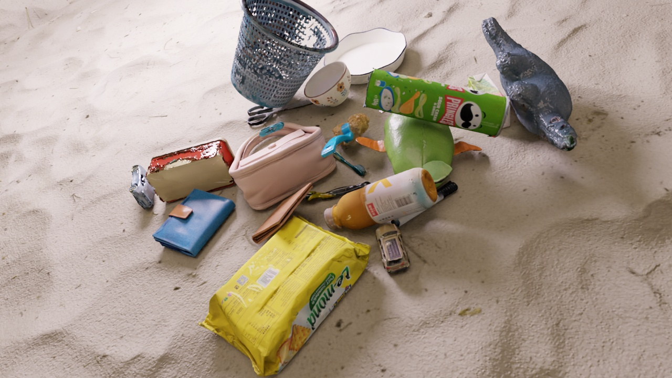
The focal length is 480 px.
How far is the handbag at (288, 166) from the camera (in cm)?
98.0
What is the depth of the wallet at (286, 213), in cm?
83.1
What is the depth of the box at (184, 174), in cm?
98.4
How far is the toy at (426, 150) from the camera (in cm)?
87.4
